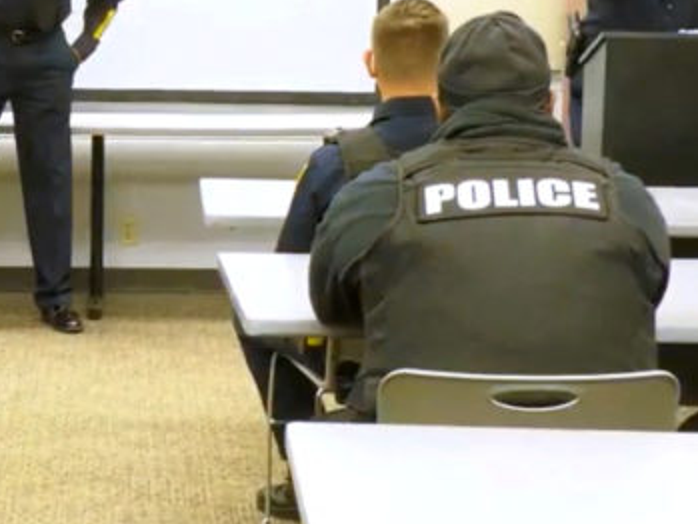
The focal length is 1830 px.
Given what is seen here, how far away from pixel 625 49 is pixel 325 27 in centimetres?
245

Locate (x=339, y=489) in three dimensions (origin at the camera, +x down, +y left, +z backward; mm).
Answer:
(233, 12, -1910)

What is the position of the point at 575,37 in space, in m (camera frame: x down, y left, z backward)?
(-0.78, -0.77, -6.49)

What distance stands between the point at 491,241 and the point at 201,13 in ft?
14.4

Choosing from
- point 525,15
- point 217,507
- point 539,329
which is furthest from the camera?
point 525,15

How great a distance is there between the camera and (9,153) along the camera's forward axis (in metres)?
6.95

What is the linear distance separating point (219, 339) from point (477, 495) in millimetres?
4465

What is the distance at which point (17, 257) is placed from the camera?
23.1 ft

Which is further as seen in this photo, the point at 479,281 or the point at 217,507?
the point at 217,507

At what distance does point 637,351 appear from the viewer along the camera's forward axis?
9.14 ft

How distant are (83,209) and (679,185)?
2.82 metres

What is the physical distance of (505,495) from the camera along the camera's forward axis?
1.93 meters

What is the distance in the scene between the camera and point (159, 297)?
7087mm

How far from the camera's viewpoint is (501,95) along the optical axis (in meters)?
2.87

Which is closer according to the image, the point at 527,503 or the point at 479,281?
the point at 527,503

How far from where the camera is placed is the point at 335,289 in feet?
9.56

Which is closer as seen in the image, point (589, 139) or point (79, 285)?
point (589, 139)

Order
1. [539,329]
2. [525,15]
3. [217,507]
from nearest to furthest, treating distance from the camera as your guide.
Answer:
[539,329] < [217,507] < [525,15]

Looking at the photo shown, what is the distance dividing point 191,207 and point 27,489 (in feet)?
9.01

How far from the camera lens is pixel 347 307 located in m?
2.96

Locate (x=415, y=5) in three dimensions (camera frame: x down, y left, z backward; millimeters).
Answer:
(-513, -130, -3688)

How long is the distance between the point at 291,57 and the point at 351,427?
4926 millimetres

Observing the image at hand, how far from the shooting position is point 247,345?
4.13 meters
